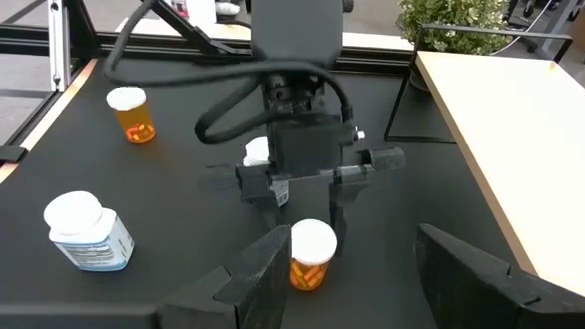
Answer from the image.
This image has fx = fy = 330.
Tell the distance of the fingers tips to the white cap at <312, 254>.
7 inches
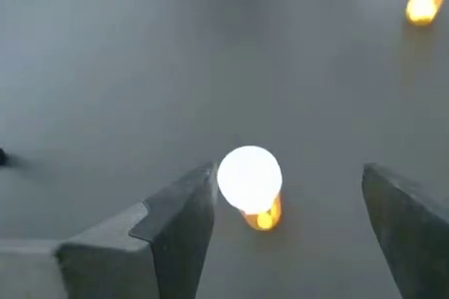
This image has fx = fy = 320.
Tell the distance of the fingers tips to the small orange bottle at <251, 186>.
1 inch
